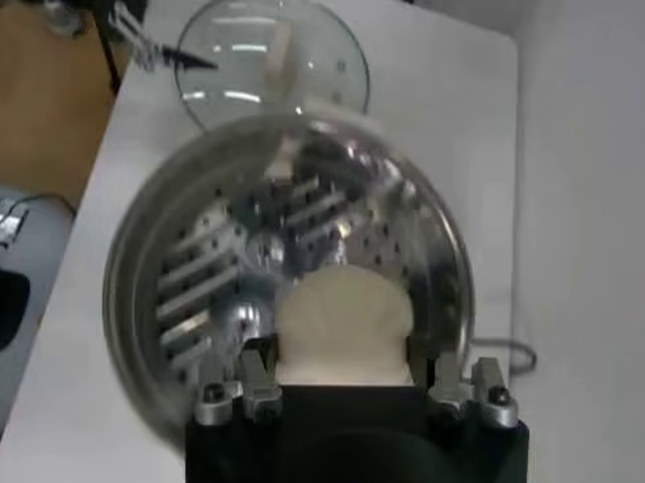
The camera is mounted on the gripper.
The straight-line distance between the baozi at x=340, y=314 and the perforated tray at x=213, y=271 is 8.4 inches.
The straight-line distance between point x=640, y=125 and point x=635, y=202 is 3.6 inches.
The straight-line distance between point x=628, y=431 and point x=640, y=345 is 3.2 inches.
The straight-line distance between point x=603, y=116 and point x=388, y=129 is 10.8 inches.
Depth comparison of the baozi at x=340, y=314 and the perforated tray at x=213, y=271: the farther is the perforated tray.
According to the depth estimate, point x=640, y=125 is 19.1 inches from the camera.
